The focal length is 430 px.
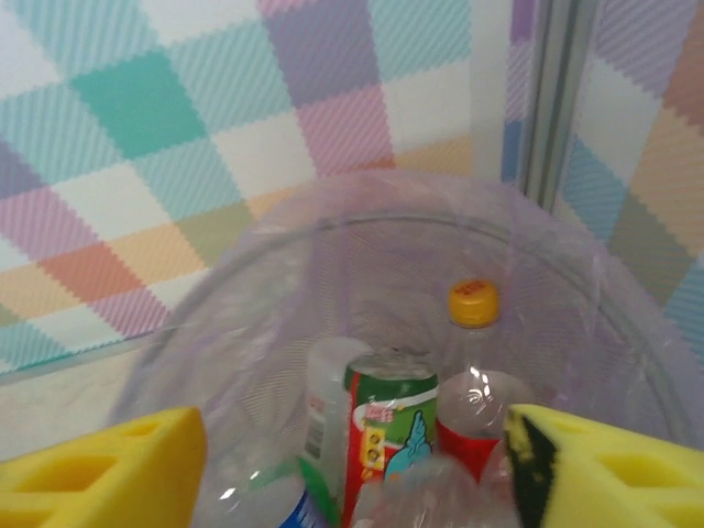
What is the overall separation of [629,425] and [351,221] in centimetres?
17.5

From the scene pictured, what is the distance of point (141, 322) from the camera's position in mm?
620

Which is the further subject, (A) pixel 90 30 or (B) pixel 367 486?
(A) pixel 90 30

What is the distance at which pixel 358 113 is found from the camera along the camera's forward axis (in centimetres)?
43.4

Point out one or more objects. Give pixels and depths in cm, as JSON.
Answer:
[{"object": "bin", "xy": [385, 242], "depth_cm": 27.9}]

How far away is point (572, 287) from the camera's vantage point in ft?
0.70

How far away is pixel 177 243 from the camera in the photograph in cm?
52.1

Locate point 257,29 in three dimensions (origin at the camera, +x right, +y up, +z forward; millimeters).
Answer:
(-74, 197, 358)

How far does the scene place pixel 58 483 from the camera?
0.07 metres

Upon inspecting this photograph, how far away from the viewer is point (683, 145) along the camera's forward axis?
0.32 m

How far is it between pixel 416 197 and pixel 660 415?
0.505ft

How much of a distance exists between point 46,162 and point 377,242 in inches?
13.69

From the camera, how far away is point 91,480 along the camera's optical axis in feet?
0.23

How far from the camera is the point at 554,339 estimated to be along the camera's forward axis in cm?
23.4

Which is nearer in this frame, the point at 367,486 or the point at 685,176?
the point at 367,486

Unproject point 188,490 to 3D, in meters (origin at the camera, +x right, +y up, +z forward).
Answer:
(-0.032, -0.045, 0.086)

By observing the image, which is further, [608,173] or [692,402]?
[608,173]

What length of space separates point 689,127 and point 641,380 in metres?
0.23
